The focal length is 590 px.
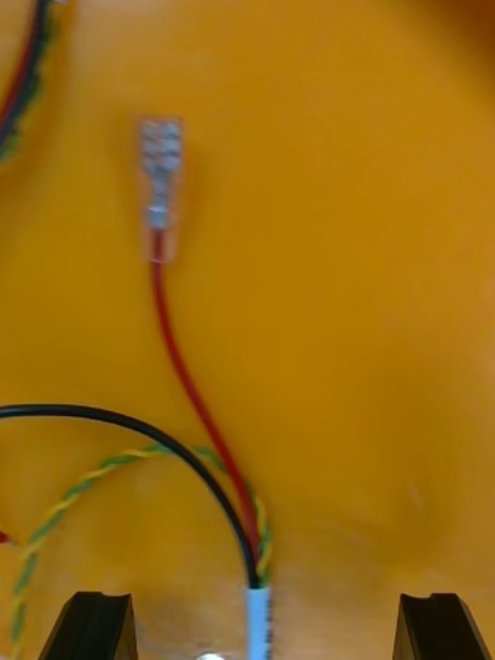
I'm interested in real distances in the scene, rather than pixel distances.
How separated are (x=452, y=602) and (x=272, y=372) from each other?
0.168ft

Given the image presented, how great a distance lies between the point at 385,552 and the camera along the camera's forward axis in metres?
0.112

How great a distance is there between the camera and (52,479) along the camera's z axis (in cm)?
11.2

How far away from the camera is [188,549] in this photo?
0.374 ft

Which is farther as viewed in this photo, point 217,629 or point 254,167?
point 217,629

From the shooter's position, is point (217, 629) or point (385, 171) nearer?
point (385, 171)

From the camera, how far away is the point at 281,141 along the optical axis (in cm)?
9.6

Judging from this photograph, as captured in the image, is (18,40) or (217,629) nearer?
(18,40)

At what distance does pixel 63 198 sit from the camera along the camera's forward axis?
3.94 inches

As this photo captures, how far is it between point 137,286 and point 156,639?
0.072 m

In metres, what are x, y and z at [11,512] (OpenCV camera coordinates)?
(-0.045, 0.035, 0.114)

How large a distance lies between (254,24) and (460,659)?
0.343 feet

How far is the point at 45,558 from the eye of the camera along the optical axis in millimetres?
116

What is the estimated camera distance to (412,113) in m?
0.094

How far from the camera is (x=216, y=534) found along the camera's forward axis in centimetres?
11.3

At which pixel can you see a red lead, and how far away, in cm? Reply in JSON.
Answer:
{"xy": [158, 171], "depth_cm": 9.7}

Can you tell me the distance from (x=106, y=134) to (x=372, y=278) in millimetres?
51

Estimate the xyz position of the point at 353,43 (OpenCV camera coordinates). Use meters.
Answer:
(0.017, -0.046, 0.092)
